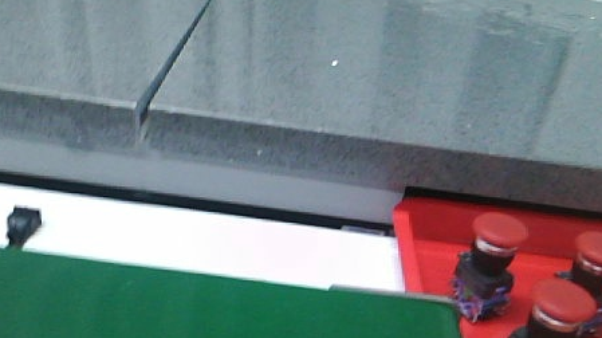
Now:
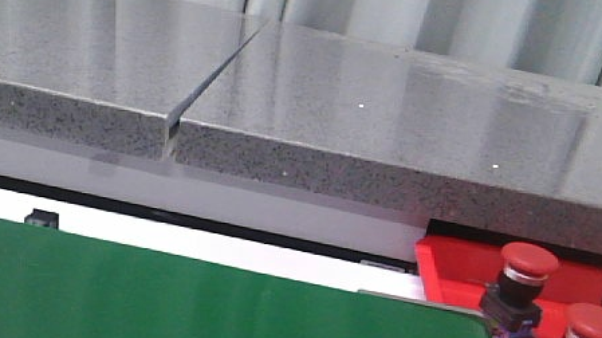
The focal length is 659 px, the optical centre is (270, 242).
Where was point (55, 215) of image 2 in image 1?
[36, 211]
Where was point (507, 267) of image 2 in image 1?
[478, 240]
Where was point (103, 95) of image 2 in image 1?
[70, 86]
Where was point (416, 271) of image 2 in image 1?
[395, 236]
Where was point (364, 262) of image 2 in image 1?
[344, 228]
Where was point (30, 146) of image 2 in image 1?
[3, 141]
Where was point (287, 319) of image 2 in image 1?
[262, 329]
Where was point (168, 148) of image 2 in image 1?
[140, 134]
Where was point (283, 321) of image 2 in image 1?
[259, 331]
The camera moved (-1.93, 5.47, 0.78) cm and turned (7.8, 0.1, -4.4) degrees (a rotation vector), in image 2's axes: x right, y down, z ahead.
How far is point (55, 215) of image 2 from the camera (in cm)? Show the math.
Match in image 1: (36, 211)
Lens distortion: small
Without the rotation = (36, 211) rotated by (-7.8, -0.1, 4.4) degrees = (34, 283)
Parallax in y = 283 - 215 = 68 px
Pixels from centre = 283 - 242 = 41 px
Depth = (focal length × move down - pixels from centre × move ahead) / parallax = (659 × 5.47 - 41 × 0.78) / 68 = (3604.73 - 31.98) / 68 = 3572.75 / 68 = 52.5 cm
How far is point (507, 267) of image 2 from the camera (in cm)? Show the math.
Match in image 1: (478, 240)
Lens distortion: small
Without the rotation = (478, 240) rotated by (-7.8, -0.1, 4.4) degrees = (475, 346)
Parallax in y = 346 - 267 = 79 px
Pixels from centre = 346 - 242 = 104 px
Depth = (focal length × move down - pixels from centre × move ahead) / parallax = (659 × 5.47 - 104 × 0.78) / 79 = (3604.73 - 81.12) / 79 = 3523.61 / 79 = 44.6 cm
